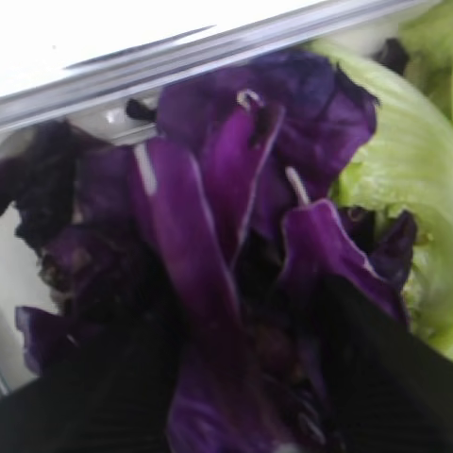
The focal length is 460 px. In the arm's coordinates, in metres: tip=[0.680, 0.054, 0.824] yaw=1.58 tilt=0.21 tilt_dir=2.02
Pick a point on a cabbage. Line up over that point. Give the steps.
Cabbage: pixel (415, 167)
Spot straight below the gripper: (251, 309)
Error right in the picture ~ 0.041 m
Error up in the picture ~ 0.037 m
Picture right, in the arm's axes = (cos(yaw), sin(yaw)) = (cos(1.58), sin(1.58)) = (-0.009, 1.000)
Picture up, in the arm's axes = (-sin(yaw), cos(yaw)) = (-1.000, -0.009)
Move = error right * picture right + error up * picture up = 0.041 * (-0.009, 1.000) + 0.037 * (-1.000, -0.009) = (-0.037, 0.041) m
Goal = tip + move = (0.680, 0.054) + (-0.037, 0.041) = (0.643, 0.095) m
Distance to move = sqrt((-0.037)**2 + 0.041**2) = 0.055 m
Lined up to begin with (within 0.02 m)? 0.055 >= 0.02, so no
